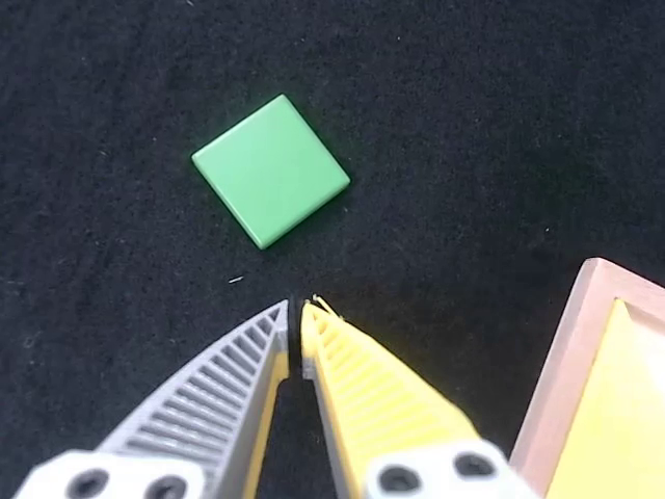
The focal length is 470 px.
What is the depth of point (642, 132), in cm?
16.6
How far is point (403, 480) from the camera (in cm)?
7.4
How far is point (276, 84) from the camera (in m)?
0.155
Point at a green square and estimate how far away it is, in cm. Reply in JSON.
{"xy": [270, 173], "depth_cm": 14.4}
